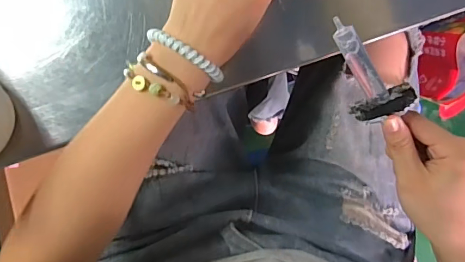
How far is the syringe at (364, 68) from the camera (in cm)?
32.4
